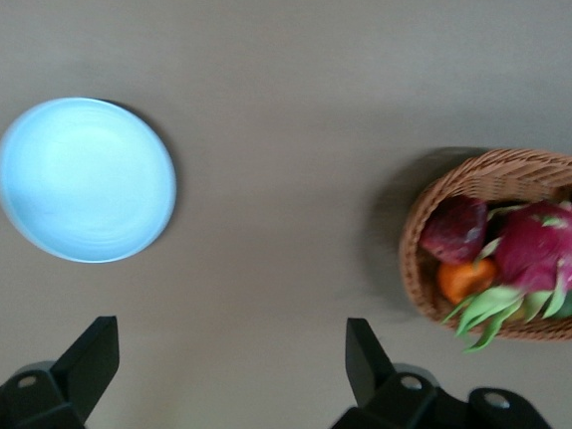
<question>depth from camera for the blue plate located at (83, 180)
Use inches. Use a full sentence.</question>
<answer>In this image, the depth of the blue plate located at (83, 180) is roughly 18.3 in.</answer>
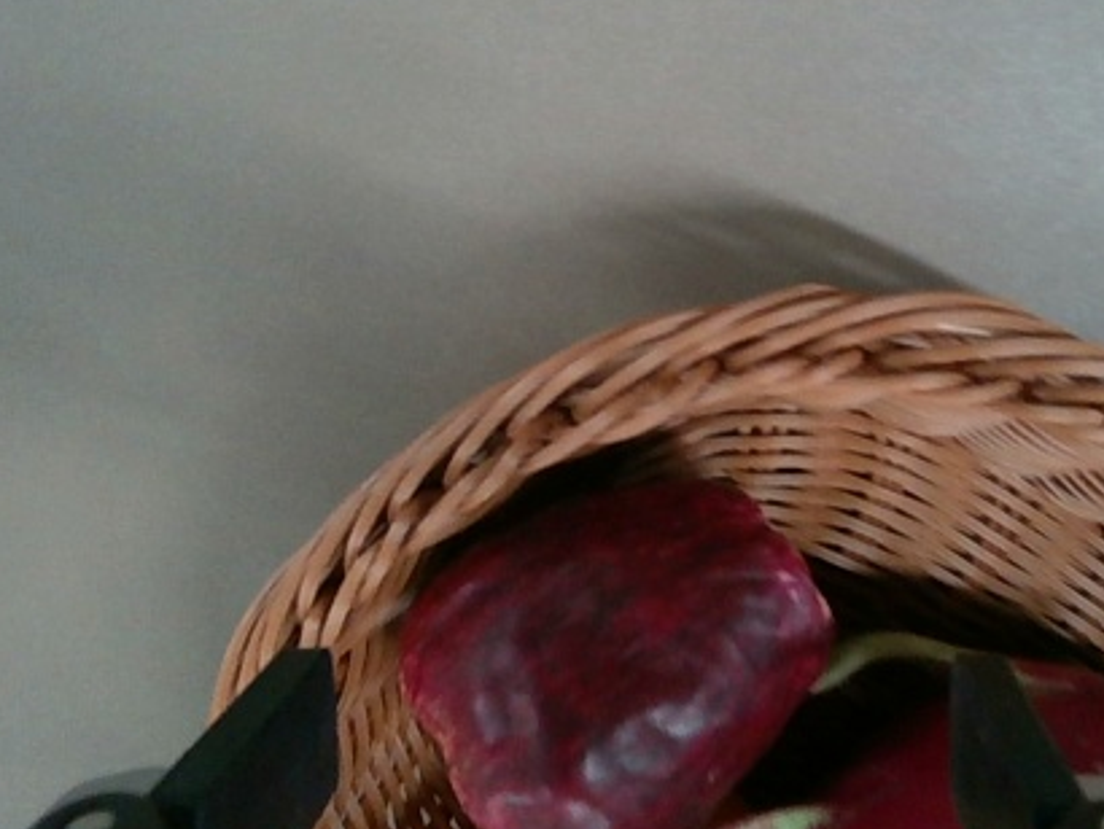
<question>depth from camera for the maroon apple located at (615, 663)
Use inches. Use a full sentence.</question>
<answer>In this image, the depth of the maroon apple located at (615, 663) is roughly 7.2 in.</answer>
